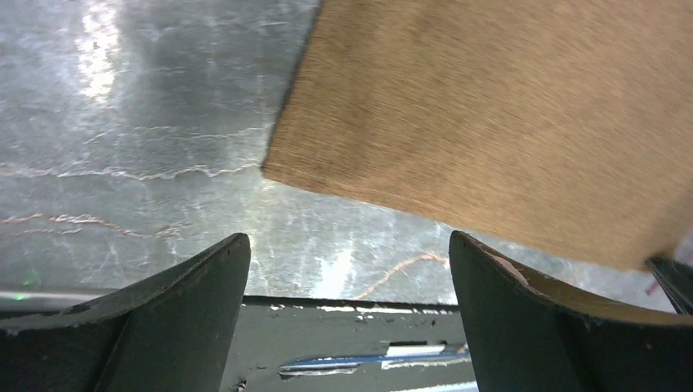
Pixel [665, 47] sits 0.22 meters from the camera.
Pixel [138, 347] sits 0.07 meters from the camera.
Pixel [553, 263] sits 0.33 meters from the camera.
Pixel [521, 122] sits 0.22 meters from the camera.
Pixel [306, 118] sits 0.17 meters from the camera.
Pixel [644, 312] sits 0.07 meters from the camera.
